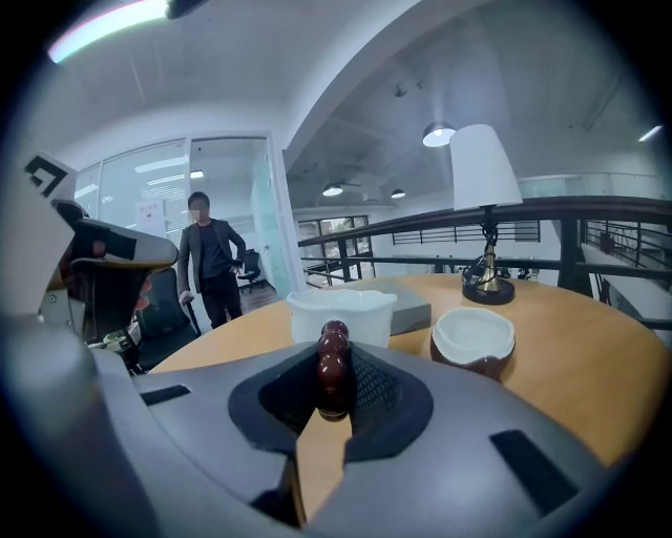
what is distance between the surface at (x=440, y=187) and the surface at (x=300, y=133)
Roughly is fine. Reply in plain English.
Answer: It comes to 4.9 metres.
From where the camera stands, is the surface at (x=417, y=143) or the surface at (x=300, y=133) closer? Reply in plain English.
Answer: The surface at (x=300, y=133).
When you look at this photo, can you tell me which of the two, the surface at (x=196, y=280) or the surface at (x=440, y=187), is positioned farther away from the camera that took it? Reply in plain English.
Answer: The surface at (x=440, y=187) is deeper.
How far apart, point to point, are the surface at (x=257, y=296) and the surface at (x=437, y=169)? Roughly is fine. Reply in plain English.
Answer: approx 6.1 metres
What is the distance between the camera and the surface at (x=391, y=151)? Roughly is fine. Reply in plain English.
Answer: Around 3.6 metres.
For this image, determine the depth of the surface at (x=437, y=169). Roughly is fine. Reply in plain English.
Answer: Roughly 3.9 metres.
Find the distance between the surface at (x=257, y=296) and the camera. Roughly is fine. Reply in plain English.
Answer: It's roughly 3.4 metres from the lens.
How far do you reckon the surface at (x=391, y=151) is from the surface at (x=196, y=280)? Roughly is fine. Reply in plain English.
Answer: About 4.9 metres, straight-line.
